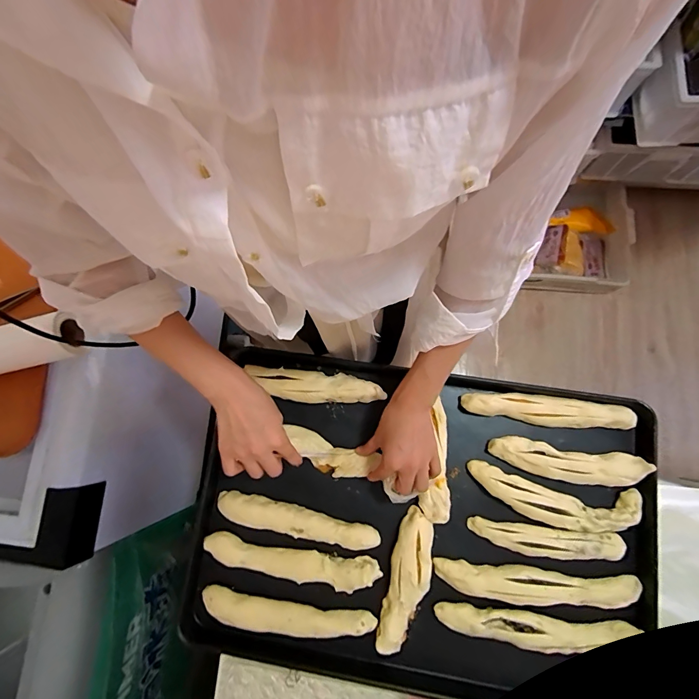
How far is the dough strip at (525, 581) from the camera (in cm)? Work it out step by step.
Edge pixels: (436, 575), (641, 593)
True size: about 26.4 cm
Size in pixels = sqrt((641 - 436)^2 + (593 - 575)^2) = 206 px
Focal length: about 370 px
Distance = focal length * true size / size in pixels = 370 * 26.4 / 206 = 47.4 cm
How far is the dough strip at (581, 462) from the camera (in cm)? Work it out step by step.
Edge pixels: (487, 445), (655, 471)
True size: about 22.9 cm
Size in pixels = sqrt((655 - 487)^2 + (471 - 445)^2) = 170 px
Distance = focal length * true size / size in pixels = 370 * 22.9 / 170 = 49.8 cm
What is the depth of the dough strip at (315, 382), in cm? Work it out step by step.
Edge pixels: (256, 383), (385, 393)
True size: about 18.5 cm
Size in pixels = sqrt((385 - 256)^2 + (393 - 383)^2) = 129 px
Distance = focal length * true size / size in pixels = 370 * 18.5 / 129 = 53.1 cm
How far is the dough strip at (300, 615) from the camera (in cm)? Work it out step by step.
Edge pixels: (202, 602), (373, 630)
True size: about 23.0 cm
Size in pixels = sqrt((373 - 202)^2 + (630 - 602)^2) = 173 px
Distance = focal length * true size / size in pixels = 370 * 23.0 / 173 = 49.2 cm
